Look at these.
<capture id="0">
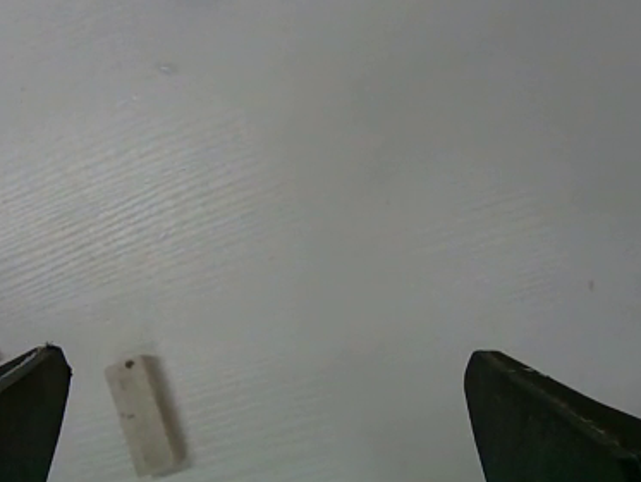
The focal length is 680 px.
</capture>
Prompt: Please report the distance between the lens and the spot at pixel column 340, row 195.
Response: 31.3 cm

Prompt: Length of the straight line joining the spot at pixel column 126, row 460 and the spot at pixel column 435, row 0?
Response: 25.8 cm

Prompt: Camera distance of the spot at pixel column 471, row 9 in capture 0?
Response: 31.5 cm

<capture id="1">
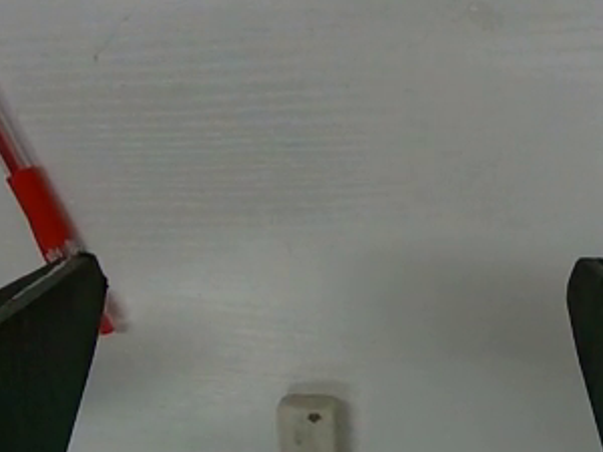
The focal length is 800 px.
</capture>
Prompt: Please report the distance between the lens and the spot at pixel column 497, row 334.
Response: 26.5 cm

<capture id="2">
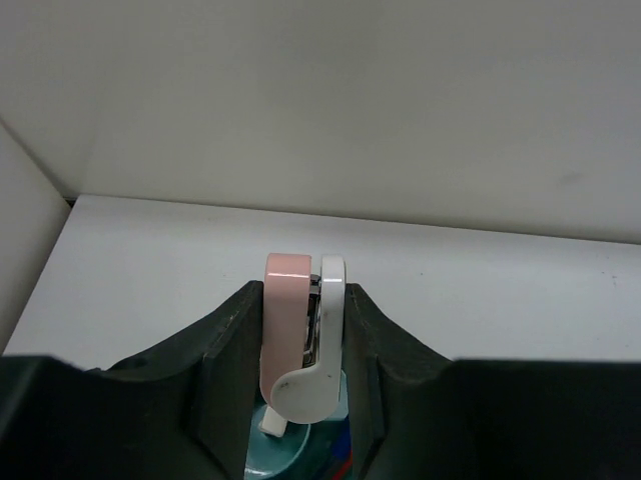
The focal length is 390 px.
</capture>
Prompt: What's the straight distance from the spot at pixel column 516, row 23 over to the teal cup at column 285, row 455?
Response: 28.9 cm

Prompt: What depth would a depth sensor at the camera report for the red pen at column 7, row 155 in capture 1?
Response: 28.1 cm

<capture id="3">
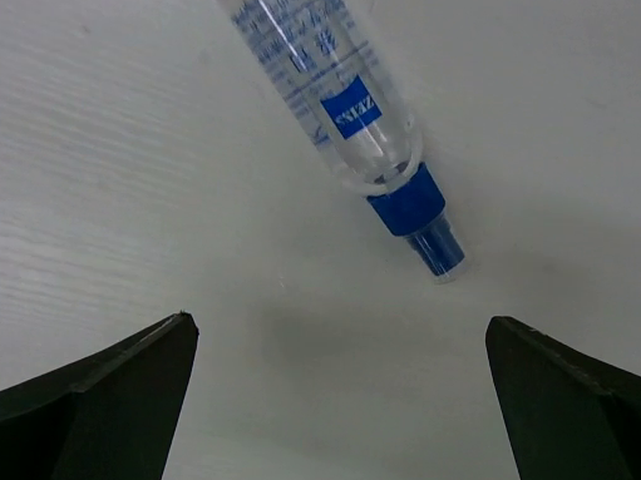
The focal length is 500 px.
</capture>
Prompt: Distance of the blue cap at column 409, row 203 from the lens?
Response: 15.9 cm

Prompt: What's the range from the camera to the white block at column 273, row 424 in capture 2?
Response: 22.9 cm

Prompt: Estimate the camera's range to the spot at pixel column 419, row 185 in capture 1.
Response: 25.7 cm

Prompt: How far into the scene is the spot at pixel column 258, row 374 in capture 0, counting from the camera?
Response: 30.9 cm

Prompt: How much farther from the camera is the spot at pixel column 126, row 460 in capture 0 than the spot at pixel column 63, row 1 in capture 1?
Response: 4.7 cm

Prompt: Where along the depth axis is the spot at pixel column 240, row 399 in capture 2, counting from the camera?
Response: 10.7 cm

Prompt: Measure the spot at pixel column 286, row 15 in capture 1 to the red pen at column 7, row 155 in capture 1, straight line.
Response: 11.2 cm

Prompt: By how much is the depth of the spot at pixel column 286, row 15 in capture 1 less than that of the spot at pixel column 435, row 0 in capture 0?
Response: 6.6 cm

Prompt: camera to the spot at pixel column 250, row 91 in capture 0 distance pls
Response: 32.4 cm

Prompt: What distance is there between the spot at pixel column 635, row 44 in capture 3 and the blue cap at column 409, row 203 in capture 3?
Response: 9.9 cm

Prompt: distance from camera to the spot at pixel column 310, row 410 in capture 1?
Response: 27.5 cm

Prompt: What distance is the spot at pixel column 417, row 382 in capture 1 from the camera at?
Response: 27.5 cm

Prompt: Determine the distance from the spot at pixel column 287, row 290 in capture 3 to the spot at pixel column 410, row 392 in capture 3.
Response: 7.2 cm

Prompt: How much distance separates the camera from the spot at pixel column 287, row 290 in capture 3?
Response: 19.4 cm

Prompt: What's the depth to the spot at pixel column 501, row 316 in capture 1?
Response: 26.3 cm

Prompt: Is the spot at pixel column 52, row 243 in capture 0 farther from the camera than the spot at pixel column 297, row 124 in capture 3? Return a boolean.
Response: true

